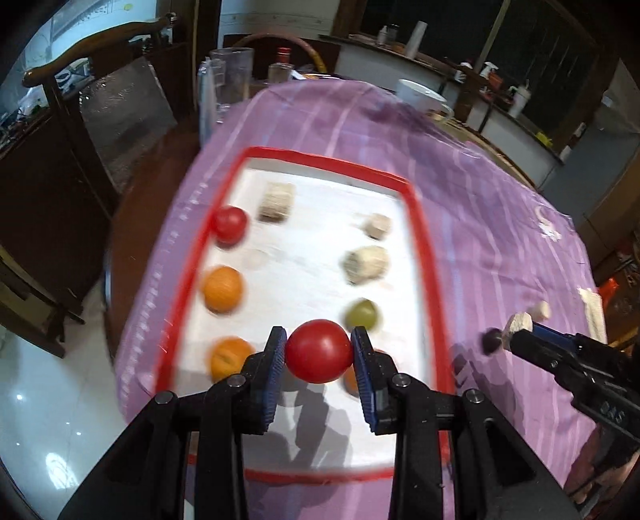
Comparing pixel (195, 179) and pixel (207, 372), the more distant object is pixel (195, 179).
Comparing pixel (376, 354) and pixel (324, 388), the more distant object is pixel (324, 388).
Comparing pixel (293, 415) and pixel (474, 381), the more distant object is pixel (474, 381).
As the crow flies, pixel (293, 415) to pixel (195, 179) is 257 mm.
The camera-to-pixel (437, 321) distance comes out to 189 mm.
